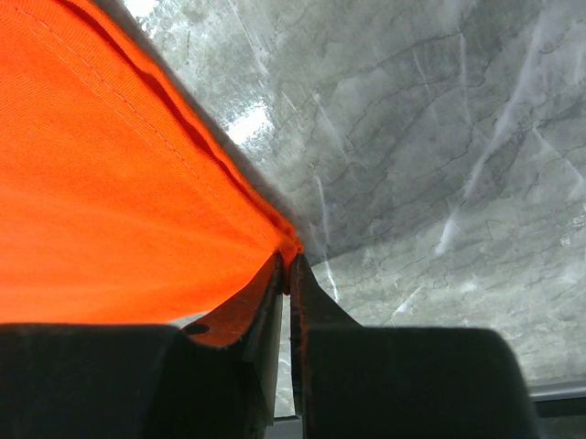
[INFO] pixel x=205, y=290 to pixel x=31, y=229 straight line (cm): 8
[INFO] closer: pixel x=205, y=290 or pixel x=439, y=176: pixel x=439, y=176
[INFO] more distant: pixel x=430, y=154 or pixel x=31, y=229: pixel x=31, y=229
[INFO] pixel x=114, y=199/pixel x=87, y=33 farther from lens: pixel x=114, y=199
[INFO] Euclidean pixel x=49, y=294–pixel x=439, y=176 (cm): 20
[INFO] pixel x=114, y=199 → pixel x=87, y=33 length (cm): 6
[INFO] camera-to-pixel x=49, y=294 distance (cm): 19
